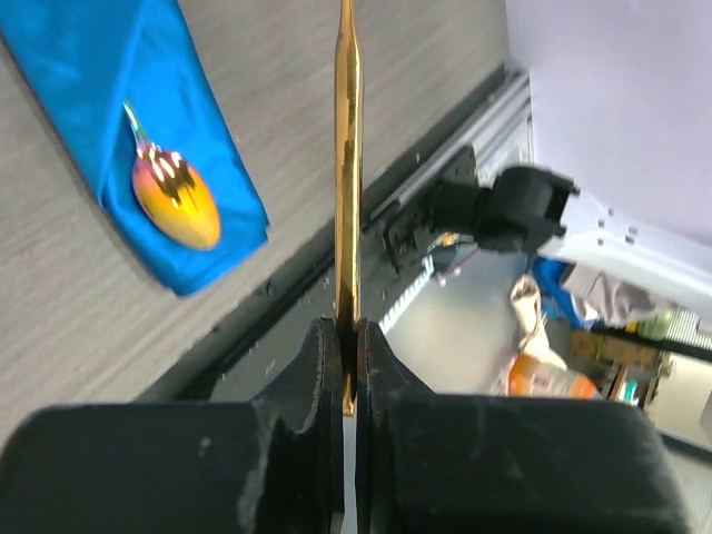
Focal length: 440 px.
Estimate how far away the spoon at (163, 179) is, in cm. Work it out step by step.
Actual size ≈ 3.8 cm
Endpoints: (139, 204), (184, 159)
Size in the image = √((184 - 139)² + (204 - 159)²) = 64 px
Distance from the camera = focal length · actual size / size in the image = 440 · 3.8 / 64 = 26.1 cm
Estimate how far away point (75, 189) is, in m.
0.24
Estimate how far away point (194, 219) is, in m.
0.26
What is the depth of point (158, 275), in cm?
27.3
